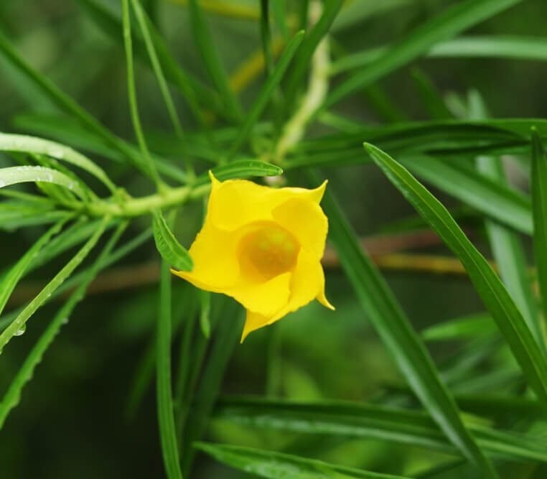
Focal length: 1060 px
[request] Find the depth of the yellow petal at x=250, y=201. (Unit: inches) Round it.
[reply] Roughly 12 in.
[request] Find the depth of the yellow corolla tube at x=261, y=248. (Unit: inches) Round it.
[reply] Roughly 13 in.
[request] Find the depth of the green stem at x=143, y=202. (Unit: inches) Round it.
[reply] Roughly 15 in.
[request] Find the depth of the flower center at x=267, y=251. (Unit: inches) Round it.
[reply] Roughly 13 in.
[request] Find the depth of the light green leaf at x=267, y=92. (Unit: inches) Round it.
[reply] Roughly 14 in.
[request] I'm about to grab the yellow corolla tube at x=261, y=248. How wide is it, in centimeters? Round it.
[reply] Roughly 5 cm.
